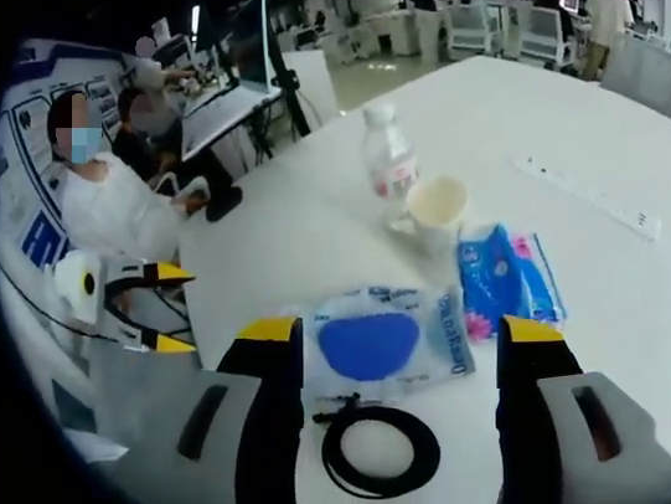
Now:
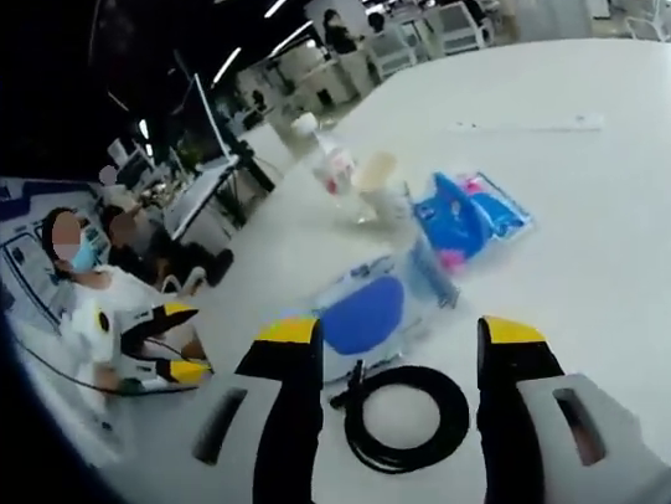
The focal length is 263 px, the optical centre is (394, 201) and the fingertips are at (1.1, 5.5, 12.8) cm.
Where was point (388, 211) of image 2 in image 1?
[432, 241]
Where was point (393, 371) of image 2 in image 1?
[383, 410]
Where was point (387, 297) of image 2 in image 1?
[400, 336]
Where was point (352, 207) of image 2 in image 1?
[391, 209]
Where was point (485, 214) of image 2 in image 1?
[528, 290]
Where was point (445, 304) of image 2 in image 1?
[459, 372]
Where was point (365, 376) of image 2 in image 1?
[357, 407]
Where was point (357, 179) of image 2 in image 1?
[415, 197]
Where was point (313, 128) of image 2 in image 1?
[386, 120]
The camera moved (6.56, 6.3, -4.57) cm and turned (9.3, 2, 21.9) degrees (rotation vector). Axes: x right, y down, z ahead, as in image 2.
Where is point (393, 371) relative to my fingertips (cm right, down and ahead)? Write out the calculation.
In image 1: (383, 410)
Lens distortion: too large to triangulate
Depth ≈ 20.2 cm
Right of the camera ≈ -0.1 cm
Down from the camera ≈ 15.5 cm
Offset = (right, down, depth) - fingertips = (-0.1, 15.5, 20.2) - (1.1, 5.5, 12.8) = (-1.2, 10.0, 7.4) cm
Between the fingers? no
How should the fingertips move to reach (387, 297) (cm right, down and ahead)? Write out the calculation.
In image 1: (400, 336)
Lens distortion: too large to triangulate
Depth ≈ 26.4 cm
Right of the camera ≈ -0.7 cm
Down from the camera ≈ 10.1 cm
Offset = (right, down, depth) - fingertips = (-0.7, 10.1, 26.4) - (1.1, 5.5, 12.8) = (-1.8, 4.6, 13.6) cm
Between the fingers? no
